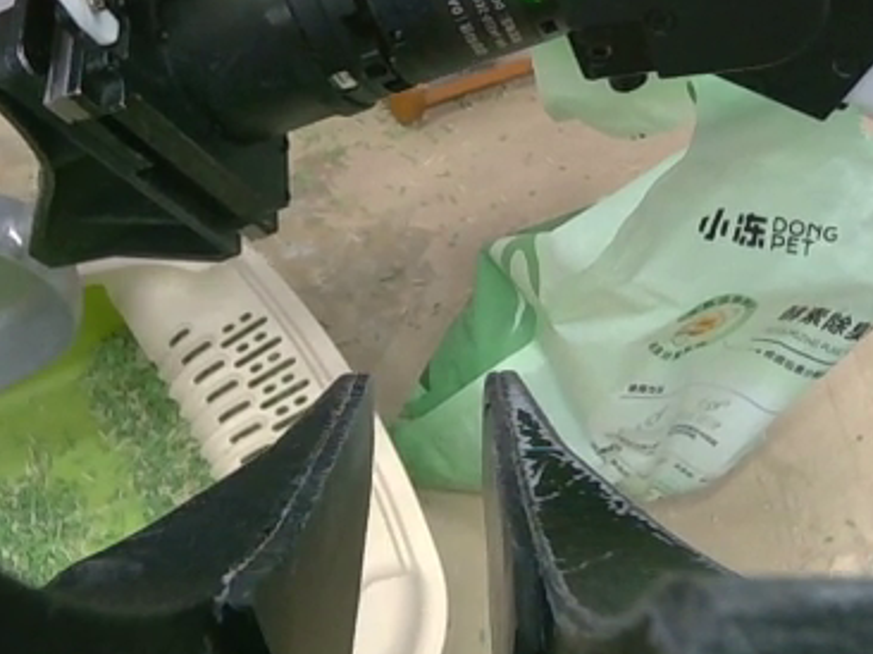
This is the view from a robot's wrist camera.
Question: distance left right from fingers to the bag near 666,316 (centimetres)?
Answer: right by 8.4 centimetres

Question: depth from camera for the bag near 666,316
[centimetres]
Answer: roughly 37.3 centimetres

